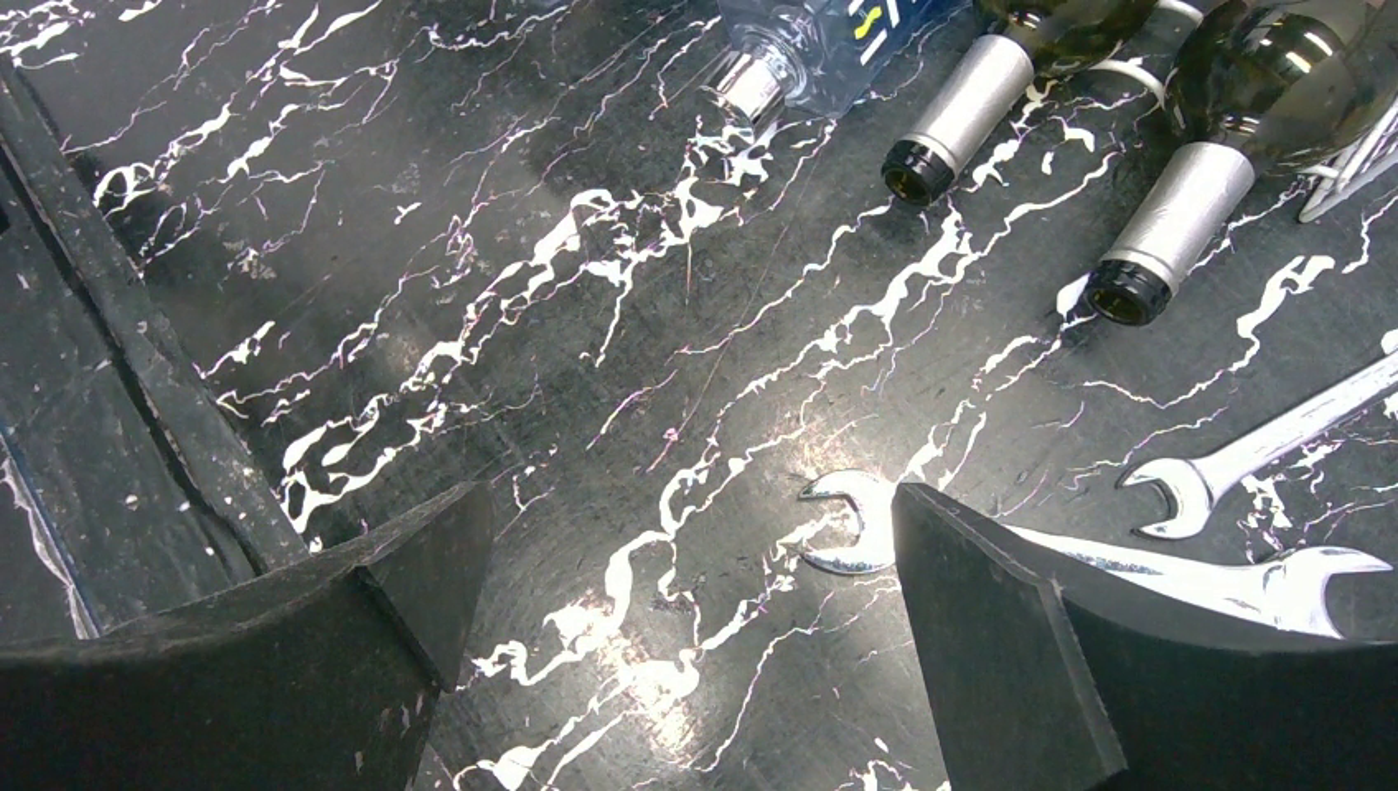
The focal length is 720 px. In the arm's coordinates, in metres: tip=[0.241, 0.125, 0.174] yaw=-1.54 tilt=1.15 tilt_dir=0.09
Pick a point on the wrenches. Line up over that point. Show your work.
Wrenches: pixel (1270, 447)
Spot straight below the gripper: (734, 550)
Offset right in the image ≈ 0.218 m
Offset up in the image ≈ 0.037 m
Image right, in the arm's axes = (cos(yaw), sin(yaw)) = (cos(-1.54), sin(-1.54)) = (0.031, -1.000)
Image up, in the arm's axes = (-sin(yaw), cos(yaw)) = (1.000, 0.031)
Move = offset right * image right + offset up * image up = 0.218 * (0.031, -1.000) + 0.037 * (1.000, 0.031) = (0.044, -0.217) m
Target = tip + move = (0.241, 0.125) + (0.044, -0.217) = (0.285, -0.092) m
Length of the move = sqrt(0.044^2 + (-0.217)^2) = 0.221 m
Lined up already (within 0.02 m)? 0.221 >= 0.02, so no
